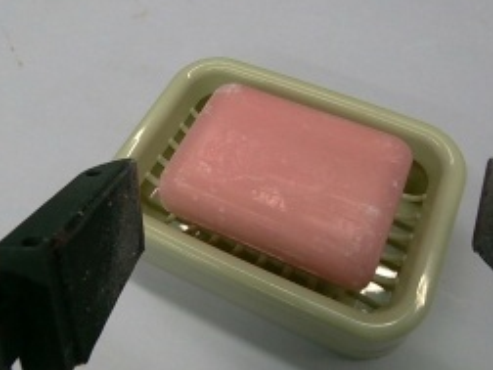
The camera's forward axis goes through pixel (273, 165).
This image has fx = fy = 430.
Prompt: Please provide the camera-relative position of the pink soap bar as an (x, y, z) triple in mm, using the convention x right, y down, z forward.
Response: (4, 3, 140)

